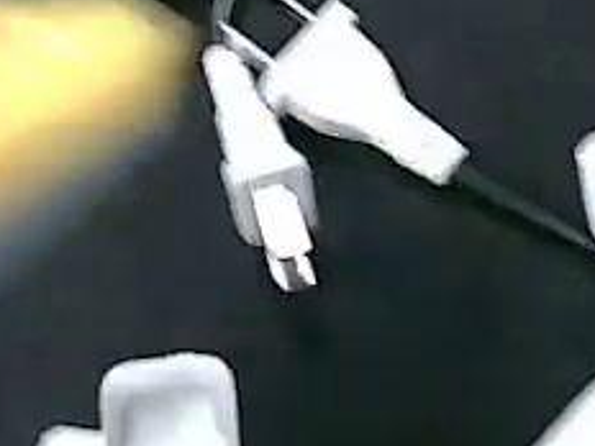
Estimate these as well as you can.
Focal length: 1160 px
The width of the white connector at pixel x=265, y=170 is 1.5 centimeters.
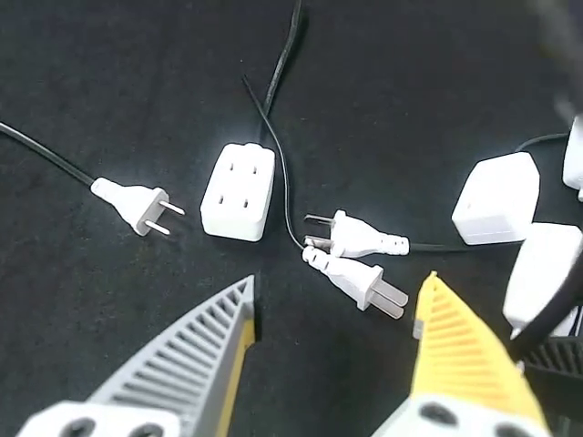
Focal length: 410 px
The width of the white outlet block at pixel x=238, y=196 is 3.0 centimeters.
